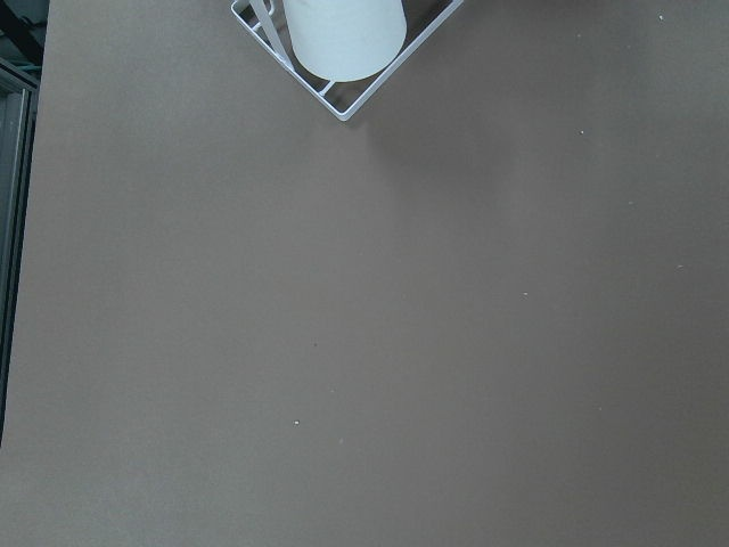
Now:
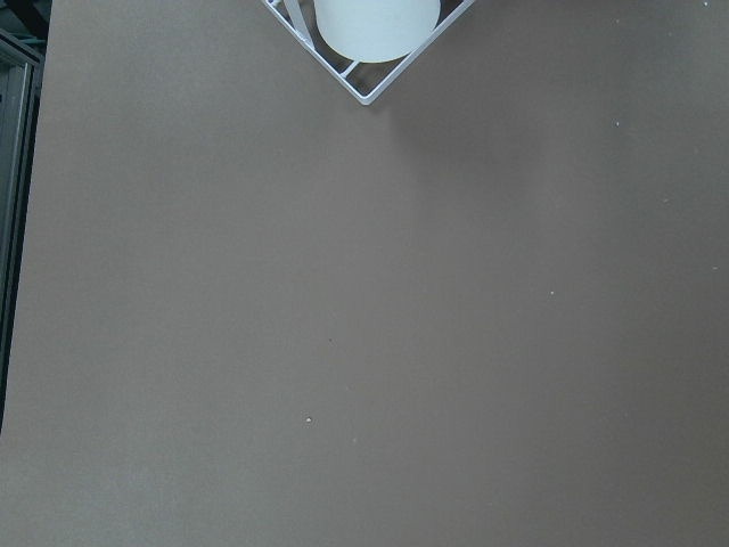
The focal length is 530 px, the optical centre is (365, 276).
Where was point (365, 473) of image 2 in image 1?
[351, 472]
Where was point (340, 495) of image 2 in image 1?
[328, 494]
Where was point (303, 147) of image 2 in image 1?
[286, 162]
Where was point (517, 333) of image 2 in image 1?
[494, 333]
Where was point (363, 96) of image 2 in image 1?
[341, 112]
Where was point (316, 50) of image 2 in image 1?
[295, 71]
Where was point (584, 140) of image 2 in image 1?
[552, 148]
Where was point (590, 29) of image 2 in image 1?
[553, 44]
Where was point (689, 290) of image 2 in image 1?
[656, 287]
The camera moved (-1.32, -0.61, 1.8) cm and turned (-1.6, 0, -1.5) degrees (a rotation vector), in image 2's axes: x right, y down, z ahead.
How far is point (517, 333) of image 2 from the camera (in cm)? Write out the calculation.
Same point in image 1: (494, 333)
Lens distortion: small
Without the rotation = (494, 333) rotated by (1.6, 0, 1.5) degrees = (492, 321)
Shift in x = 492 - 517 = -25 px
Pixels from centre = 492 - 365 = 127 px
Depth = (focal length · move right - pixels from centre · move ahead) / shift = (530 · (-1.32) - 127 · 1.8) / (-25) = (-699.6 - 228.6) / (-25) = -928.2 / (-25) = 37.1 cm
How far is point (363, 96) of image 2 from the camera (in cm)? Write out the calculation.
Same point in image 1: (341, 112)
Lens distortion: small
Without the rotation = (341, 112) rotated by (1.6, 0, 1.5) degrees = (345, 95)
Shift in x = 345 - 363 = -18 px
Pixels from centre = 345 - 365 = -20 px
Depth = (focal length · move right - pixels from centre · move ahead) / shift = (530 · (-1.32) - (-20) · 1.8) / (-18) = (-699.6 - (-36)) / (-18) = -663.6 / (-18) = 36.9 cm
